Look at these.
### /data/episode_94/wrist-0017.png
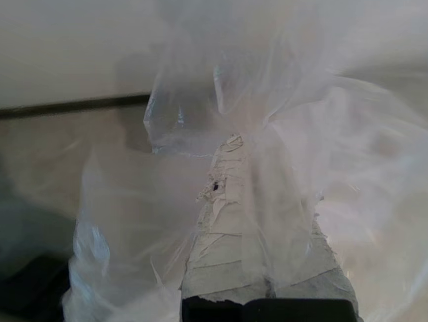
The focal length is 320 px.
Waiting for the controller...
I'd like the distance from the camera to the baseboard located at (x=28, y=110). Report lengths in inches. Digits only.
26.6
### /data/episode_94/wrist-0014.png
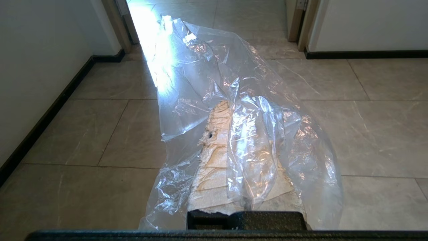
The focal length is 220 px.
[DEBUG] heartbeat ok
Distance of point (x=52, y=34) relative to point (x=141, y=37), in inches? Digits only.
25.6
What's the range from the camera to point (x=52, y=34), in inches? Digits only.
43.5
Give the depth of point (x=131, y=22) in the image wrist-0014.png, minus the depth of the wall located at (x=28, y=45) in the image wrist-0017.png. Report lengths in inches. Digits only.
42.0
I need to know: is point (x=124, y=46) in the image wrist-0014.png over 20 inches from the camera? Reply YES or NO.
YES
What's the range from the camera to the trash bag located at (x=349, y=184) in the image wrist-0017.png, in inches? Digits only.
23.1
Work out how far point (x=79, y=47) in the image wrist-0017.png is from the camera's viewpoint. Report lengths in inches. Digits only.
15.6
